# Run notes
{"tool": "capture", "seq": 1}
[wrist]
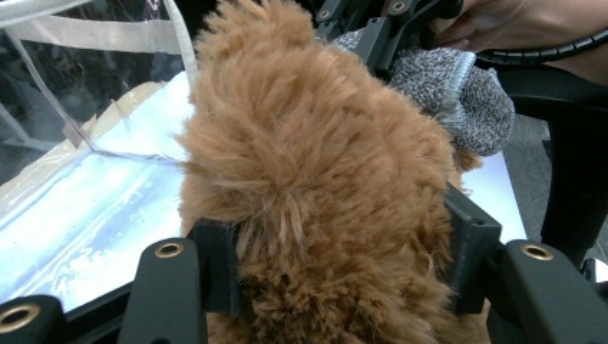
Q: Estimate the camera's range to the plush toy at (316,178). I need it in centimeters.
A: Somewhere near 7.1 centimetres.
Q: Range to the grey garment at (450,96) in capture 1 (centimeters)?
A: Around 12.9 centimetres.
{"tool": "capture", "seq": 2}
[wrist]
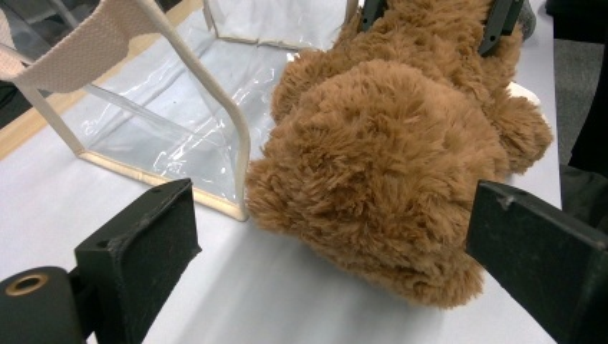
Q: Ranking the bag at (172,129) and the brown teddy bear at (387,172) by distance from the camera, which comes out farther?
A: I think the bag.
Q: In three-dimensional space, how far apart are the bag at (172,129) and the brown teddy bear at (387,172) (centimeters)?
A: Straight line: 26.5 centimetres.
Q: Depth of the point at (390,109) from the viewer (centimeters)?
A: Roughly 14.1 centimetres from the viewpoint.
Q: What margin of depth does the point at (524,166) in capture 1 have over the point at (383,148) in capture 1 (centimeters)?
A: It's 111.4 centimetres farther away.
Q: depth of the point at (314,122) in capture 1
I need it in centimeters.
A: The point at (314,122) in capture 1 sits about 7.2 centimetres away.
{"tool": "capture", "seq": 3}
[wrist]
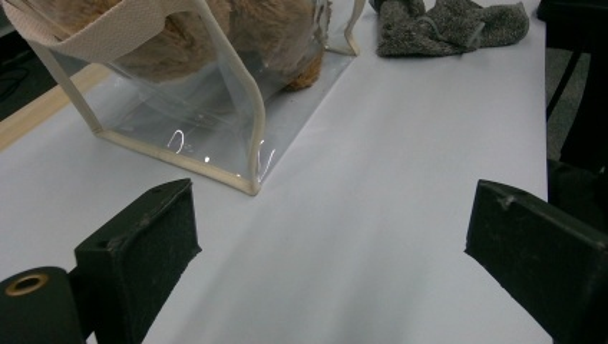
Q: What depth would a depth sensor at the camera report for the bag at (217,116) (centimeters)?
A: The bag at (217,116) sits about 34.1 centimetres away.
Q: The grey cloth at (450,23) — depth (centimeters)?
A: That's 37.9 centimetres.
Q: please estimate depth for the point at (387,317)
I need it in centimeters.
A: Its depth is about 20.6 centimetres.
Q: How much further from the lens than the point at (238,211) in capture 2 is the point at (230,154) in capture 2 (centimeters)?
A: 4.2 centimetres, approximately.
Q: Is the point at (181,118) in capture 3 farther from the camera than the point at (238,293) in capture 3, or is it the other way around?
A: The point at (181,118) in capture 3 is further.
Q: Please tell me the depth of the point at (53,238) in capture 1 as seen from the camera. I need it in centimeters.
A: Close to 29.9 centimetres.
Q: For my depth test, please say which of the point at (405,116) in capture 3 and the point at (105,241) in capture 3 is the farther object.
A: The more distant is the point at (405,116) in capture 3.
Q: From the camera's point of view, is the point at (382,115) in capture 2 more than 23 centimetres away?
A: No.
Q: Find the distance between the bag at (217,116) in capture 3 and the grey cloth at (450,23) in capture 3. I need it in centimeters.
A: Best guess: 30.3 centimetres.
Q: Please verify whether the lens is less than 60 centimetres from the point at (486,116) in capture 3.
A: Yes.
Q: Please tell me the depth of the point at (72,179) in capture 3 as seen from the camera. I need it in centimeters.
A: It's about 29.9 centimetres away.
